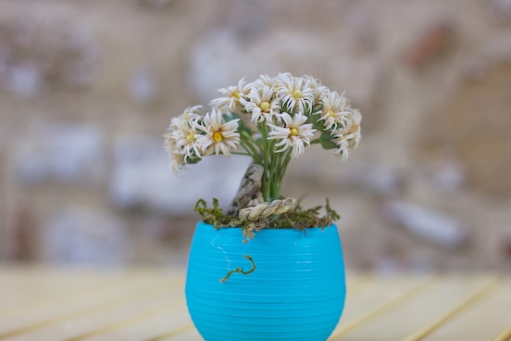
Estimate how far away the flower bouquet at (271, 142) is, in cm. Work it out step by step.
Endpoints: (164, 139), (360, 139)
Real size ≈ 9.7 cm
Apparent size = 360 − 164 = 196 px
Focal length ≈ 1520 px
Depth = focal length × real size / apparent size = 1520 × 9.7 / 196 = 75.2 cm
